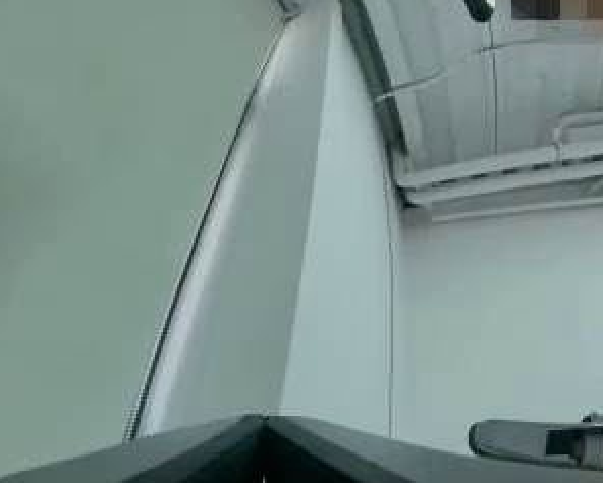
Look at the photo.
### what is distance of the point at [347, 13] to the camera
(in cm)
Approx. 136.0 centimetres.

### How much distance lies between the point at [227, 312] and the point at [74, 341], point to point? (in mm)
Approx. 217 millimetres.

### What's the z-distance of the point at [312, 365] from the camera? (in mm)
Approx. 412 millimetres.

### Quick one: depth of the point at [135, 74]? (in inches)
Approx. 17.5 inches.

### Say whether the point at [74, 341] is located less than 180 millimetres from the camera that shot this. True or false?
False.

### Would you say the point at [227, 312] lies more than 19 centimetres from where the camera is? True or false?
True.

